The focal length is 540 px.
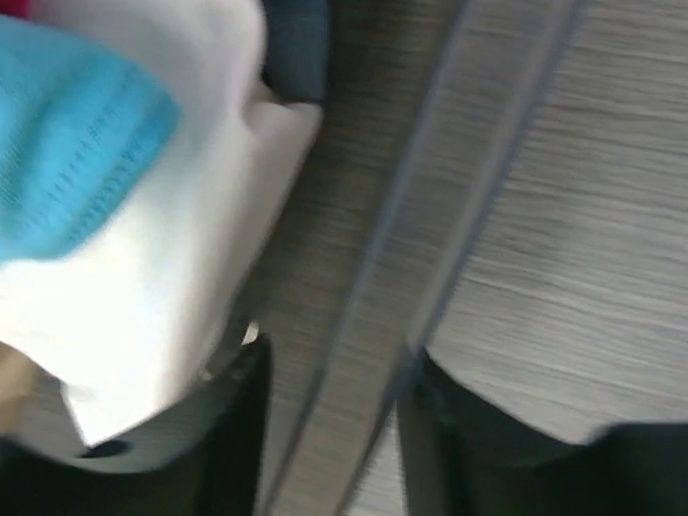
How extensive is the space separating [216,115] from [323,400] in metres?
0.122

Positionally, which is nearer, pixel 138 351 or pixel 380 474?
pixel 138 351

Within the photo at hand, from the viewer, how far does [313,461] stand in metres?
0.211

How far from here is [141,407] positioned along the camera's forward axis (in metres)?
0.139

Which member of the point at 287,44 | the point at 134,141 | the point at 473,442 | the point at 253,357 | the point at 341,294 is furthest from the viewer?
the point at 341,294

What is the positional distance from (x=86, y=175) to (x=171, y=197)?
22 mm

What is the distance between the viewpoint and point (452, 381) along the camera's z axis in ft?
0.354

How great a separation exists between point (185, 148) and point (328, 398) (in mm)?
117

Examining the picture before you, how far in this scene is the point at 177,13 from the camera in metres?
0.111

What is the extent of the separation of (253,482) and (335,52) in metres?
0.121

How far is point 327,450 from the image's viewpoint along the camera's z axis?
8.17 inches

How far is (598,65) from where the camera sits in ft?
0.484

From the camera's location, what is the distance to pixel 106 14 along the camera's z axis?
11.4 cm

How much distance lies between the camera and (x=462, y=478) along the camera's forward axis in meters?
0.066

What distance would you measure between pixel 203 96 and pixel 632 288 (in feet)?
0.442

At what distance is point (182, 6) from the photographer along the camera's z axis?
110 mm

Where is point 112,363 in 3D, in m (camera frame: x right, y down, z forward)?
(-0.059, 0.027, 0.136)

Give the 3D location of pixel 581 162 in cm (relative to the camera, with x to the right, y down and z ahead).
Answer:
(6.9, -2.8, 15.6)

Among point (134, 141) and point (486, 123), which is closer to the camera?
point (134, 141)

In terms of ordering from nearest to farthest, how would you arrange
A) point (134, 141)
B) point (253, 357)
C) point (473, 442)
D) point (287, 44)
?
1. point (473, 442)
2. point (134, 141)
3. point (253, 357)
4. point (287, 44)

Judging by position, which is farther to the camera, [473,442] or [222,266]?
[222,266]

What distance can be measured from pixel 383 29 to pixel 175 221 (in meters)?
0.084

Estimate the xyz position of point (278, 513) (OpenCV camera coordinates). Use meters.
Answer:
(-0.028, 0.109, 0.223)
